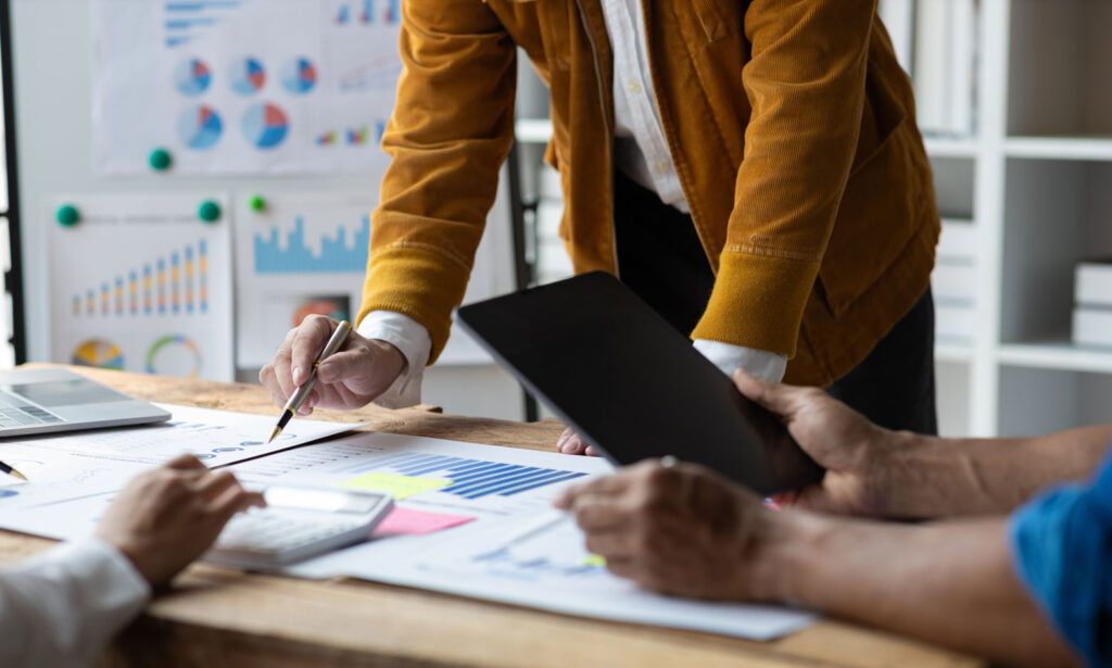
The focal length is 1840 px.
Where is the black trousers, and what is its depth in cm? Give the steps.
Pixel: (692, 281)
Opposite edges: (616, 228), (934, 399)
Span in pixels = √((934 - 616)² + (399 - 228)²) = 361 px
Physical span ≈ 29.6 cm
Distance = focal length · physical span / span in pixels = 1840 · 29.6 / 361 = 150.9 cm
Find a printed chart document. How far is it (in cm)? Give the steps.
Pixel: (491, 531)
Opposite edges: (241, 465), (806, 625)
Span in pixels = √((806 - 241)² + (625 - 465)²) = 587 px
Physical span ≈ 31.8 cm
Distance = focal length · physical span / span in pixels = 1840 · 31.8 / 587 = 99.7 cm
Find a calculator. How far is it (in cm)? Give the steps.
Pixel: (298, 527)
Opposite edges: (204, 556), (391, 500)
Span in pixels = √((391 - 204)² + (556 - 500)²) = 195 px
Physical span ≈ 10.5 cm
Distance = focal length · physical span / span in pixels = 1840 · 10.5 / 195 = 99.1 cm
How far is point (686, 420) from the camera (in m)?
1.042
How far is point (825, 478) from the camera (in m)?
1.054
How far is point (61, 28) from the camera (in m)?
1.892
